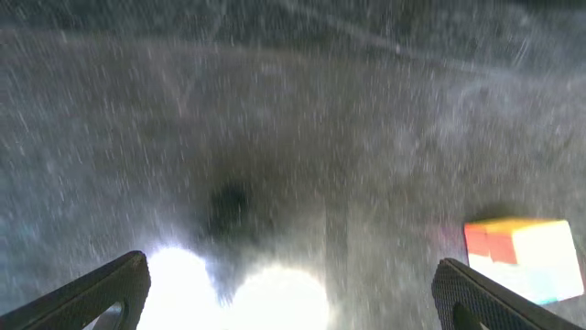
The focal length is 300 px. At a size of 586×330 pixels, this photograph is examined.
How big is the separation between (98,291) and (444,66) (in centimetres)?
30.1

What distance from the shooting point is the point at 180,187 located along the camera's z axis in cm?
21.7

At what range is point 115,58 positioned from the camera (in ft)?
0.715

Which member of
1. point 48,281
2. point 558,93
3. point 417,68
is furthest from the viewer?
point 558,93

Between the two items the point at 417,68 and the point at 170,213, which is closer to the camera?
the point at 170,213

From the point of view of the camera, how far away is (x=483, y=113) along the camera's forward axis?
10.92 inches

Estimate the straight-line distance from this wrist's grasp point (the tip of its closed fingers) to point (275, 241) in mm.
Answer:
130

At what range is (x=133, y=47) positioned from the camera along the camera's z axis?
8.71 inches

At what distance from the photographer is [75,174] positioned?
20.4 cm

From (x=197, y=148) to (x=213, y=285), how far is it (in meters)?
0.099

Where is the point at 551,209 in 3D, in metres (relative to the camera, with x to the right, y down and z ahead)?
(0.246, 0.039, 0.281)

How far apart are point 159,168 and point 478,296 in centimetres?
20.3

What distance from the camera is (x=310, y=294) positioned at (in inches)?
8.94

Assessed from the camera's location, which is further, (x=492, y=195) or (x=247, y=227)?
(x=492, y=195)

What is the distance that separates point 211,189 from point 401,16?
0.225 meters

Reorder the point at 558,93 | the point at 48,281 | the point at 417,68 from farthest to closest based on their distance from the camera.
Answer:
1. the point at 558,93
2. the point at 417,68
3. the point at 48,281

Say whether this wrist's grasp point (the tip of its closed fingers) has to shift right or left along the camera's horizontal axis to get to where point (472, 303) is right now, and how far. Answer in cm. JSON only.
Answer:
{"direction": "right", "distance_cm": 4.6}

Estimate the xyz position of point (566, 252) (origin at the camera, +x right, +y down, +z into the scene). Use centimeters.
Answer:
(20.2, 6.2, 21.9)

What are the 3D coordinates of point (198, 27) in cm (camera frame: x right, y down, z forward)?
(-7.3, -11.0, 23.2)

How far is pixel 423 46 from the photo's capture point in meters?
0.271

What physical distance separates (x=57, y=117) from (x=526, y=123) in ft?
1.299

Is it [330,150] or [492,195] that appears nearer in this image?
[330,150]

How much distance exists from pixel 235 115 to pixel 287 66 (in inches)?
2.35

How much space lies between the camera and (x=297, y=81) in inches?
9.61

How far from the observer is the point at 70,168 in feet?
0.669

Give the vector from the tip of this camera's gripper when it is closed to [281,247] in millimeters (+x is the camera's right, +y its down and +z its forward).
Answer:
(-8, 29, 127)

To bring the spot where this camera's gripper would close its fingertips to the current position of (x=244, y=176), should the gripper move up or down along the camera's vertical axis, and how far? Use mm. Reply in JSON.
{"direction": "up", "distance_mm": 24}
